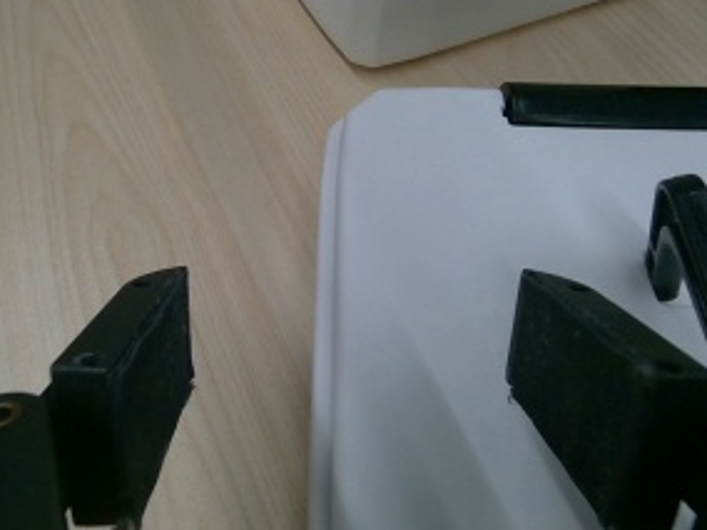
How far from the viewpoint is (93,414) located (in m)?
0.065

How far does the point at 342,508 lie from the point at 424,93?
0.126m

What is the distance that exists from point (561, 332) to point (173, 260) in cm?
12.7

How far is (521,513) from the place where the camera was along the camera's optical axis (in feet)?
0.366

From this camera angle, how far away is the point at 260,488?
0.467 ft

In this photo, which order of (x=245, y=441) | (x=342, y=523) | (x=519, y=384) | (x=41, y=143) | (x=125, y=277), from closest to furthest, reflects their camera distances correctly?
(x=519, y=384) → (x=342, y=523) → (x=245, y=441) → (x=125, y=277) → (x=41, y=143)

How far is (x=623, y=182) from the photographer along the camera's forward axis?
165 millimetres

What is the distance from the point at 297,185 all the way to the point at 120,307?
11.7cm

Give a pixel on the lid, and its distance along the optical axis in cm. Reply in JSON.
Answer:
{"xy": [469, 215], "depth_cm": 15.6}

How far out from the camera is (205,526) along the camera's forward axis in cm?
13.7

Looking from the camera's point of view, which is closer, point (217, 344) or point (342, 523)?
point (342, 523)

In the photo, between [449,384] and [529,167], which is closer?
[449,384]

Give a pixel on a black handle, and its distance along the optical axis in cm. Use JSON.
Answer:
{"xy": [700, 250], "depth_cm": 9.3}

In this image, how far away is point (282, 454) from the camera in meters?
0.147

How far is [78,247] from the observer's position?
0.563ft

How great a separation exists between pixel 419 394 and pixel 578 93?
4.41 inches

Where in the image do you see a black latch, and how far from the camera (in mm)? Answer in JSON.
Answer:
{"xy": [613, 105], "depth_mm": 177}

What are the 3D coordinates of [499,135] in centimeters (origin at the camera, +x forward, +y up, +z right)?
(17.0, 4.0, 4.4)

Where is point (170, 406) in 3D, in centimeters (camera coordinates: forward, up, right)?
(8.6, -2.3, -3.0)

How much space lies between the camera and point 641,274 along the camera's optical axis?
0.137m
